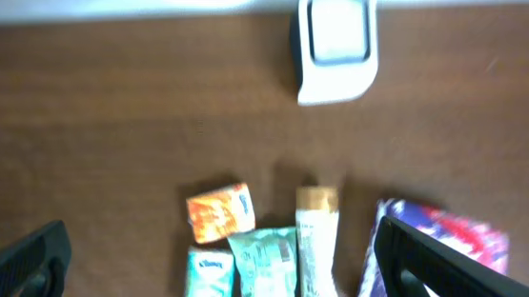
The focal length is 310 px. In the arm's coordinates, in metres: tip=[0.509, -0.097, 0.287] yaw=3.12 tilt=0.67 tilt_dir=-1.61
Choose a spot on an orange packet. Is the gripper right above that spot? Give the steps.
Orange packet: pixel (220, 209)
Spot straight below the gripper: (220, 204)
Offset right in the image ≈ 0.000 m
Offset up in the image ≈ -0.006 m
Image right, in the arm's axes = (cos(yaw), sin(yaw)) = (cos(3.12), sin(3.12)) = (-1.000, 0.022)
Image up, in the arm's axes = (-sin(yaw), cos(yaw)) = (-0.022, -1.000)
Move = offset right × image right + offset up × image up = 0.000 × (-1.000, 0.022) + (-0.006) × (-0.022, -1.000) = (0.000, 0.006) m
Target = tip + move = (0.509, -0.097) + (0.000, 0.006) = (0.509, -0.091) m
Length of the move = √(0.000² + 0.006²) = 0.006 m
Lined up (within 0.02 m)? 0.006 < 0.02, so yes
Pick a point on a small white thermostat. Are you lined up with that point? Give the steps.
Small white thermostat: pixel (333, 29)
Spot straight below the gripper: (220, 204)
Offset right in the image ≈ 0.130 m
Offset up in the image ≈ 0.204 m
Image right, in the arm's axes = (cos(yaw), sin(yaw)) = (cos(3.12), sin(3.12)) = (-1.000, 0.022)
Image up, in the arm's axes = (-sin(yaw), cos(yaw)) = (-0.022, -1.000)
Move = offset right × image right + offset up × image up = 0.130 × (-1.000, 0.022) + 0.204 × (-0.022, -1.000) = (-0.134, -0.201) m
Target = tip + move = (0.509, -0.097) + (-0.134, -0.201) = (0.375, -0.298) m
Length of the move = √((-0.134)² + (-0.201)²) = 0.242 m
Lined up (within 0.02 m)? 0.242 ≥ 0.02, so no
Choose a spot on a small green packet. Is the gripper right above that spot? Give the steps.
Small green packet: pixel (263, 247)
Spot straight below the gripper: (220, 204)
Offset right in the image ≈ 0.049 m
Offset up in the image ≈ -0.047 m
Image right, in the arm's axes = (cos(yaw), sin(yaw)) = (cos(3.12), sin(3.12)) = (-1.000, 0.022)
Image up, in the arm's axes = (-sin(yaw), cos(yaw)) = (-0.022, -1.000)
Move = offset right × image right + offset up × image up = 0.049 × (-1.000, 0.022) + (-0.047) × (-0.022, -1.000) = (-0.048, 0.048) m
Target = tip + move = (0.509, -0.097) + (-0.048, 0.048) = (0.461, -0.049) m
Length of the move = √((-0.048)² + 0.048²) = 0.068 m
Lined up (within 0.02 m)? 0.068 ≥ 0.02, so no
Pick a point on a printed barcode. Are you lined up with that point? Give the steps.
Printed barcode: pixel (284, 249)
Spot straight below the gripper: (220, 204)
Offset right in the image ≈ 0.073 m
Offset up in the image ≈ -0.049 m
Image right, in the arm's axes = (cos(yaw), sin(yaw)) = (cos(3.12), sin(3.12)) = (-1.000, 0.022)
Image up, in the arm's axes = (-sin(yaw), cos(yaw)) = (-0.022, -1.000)
Move = offset right × image right + offset up × image up = 0.073 × (-1.000, 0.022) + (-0.049) × (-0.022, -1.000) = (-0.072, 0.051) m
Target = tip + move = (0.509, -0.097) + (-0.072, 0.051) = (0.437, -0.046) m
Length of the move = √((-0.072)² + 0.051²) = 0.088 m
Lined up (within 0.02 m)? 0.088 ≥ 0.02, so no
